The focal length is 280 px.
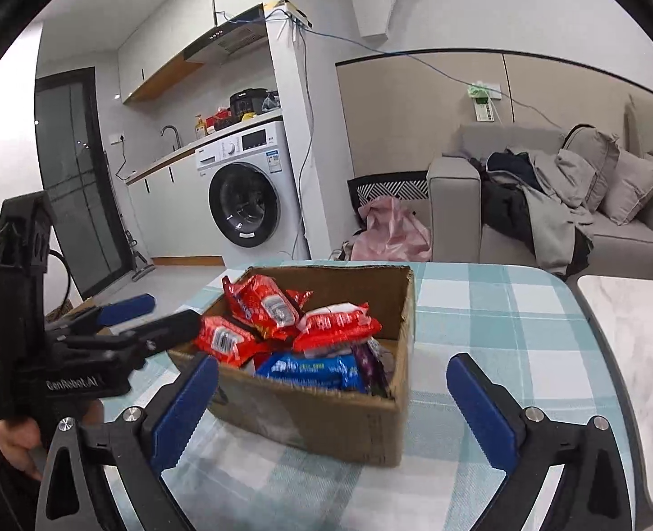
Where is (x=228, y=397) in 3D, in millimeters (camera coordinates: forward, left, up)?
(219, 90, -118)

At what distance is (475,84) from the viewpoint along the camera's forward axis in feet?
5.247

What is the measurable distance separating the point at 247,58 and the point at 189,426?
121.86 inches

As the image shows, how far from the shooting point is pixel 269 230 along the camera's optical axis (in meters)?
1.777

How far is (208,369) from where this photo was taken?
9.7 cm

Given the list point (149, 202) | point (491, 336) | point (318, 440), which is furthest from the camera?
point (149, 202)

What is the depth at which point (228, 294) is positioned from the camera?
29.9cm

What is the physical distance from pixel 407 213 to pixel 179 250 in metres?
2.194

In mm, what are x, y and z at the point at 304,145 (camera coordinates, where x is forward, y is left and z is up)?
(1525, 130, 713)

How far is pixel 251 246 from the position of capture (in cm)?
188.7

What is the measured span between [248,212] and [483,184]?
1565mm

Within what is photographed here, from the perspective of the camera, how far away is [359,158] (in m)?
2.286

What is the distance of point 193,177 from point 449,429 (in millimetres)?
2367

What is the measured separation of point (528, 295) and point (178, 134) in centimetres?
368.1

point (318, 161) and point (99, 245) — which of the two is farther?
point (99, 245)

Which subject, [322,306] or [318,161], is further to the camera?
[318,161]

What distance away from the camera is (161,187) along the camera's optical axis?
2246 mm

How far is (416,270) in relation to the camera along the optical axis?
52.4 cm

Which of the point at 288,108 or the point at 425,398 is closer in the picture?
the point at 425,398

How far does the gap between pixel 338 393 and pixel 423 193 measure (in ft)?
6.963

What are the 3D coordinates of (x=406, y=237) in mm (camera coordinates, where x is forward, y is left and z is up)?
(1920, -574, 203)

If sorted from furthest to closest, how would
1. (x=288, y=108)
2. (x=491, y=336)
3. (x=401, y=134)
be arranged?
1. (x=401, y=134)
2. (x=288, y=108)
3. (x=491, y=336)

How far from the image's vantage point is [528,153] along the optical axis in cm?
113.6
